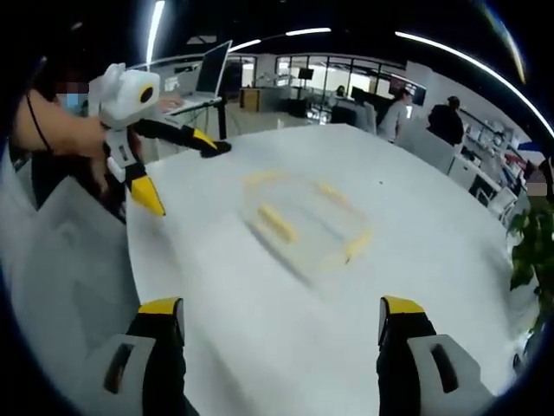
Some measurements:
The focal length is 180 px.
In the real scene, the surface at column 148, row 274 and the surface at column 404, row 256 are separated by 42 cm, point to point.
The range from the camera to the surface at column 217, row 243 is 27 cm.
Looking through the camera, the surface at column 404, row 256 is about 27 cm away.
